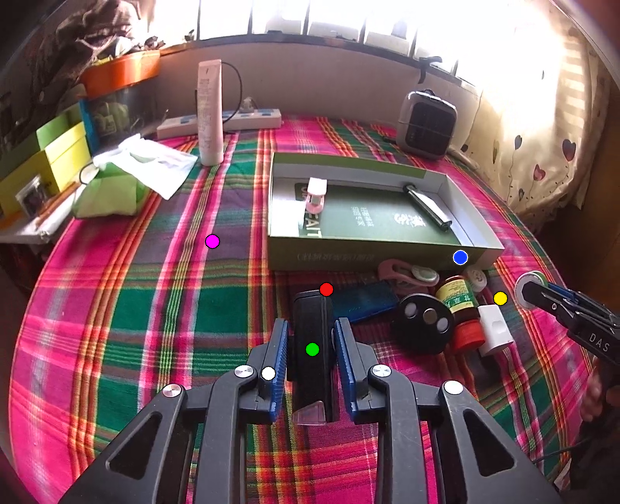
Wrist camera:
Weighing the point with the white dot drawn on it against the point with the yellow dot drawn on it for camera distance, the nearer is the point with the white dot drawn on it.
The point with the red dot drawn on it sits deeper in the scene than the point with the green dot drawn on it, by 7.6 centimeters.
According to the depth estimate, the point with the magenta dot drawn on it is 19.8 centimeters from the camera.
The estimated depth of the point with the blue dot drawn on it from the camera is 19.1 centimeters.
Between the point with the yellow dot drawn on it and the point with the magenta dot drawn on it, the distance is 29.4 centimeters.
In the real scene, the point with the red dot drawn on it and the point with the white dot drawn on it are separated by 10.8 centimeters, point to point.
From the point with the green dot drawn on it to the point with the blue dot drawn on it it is 17.1 centimeters.
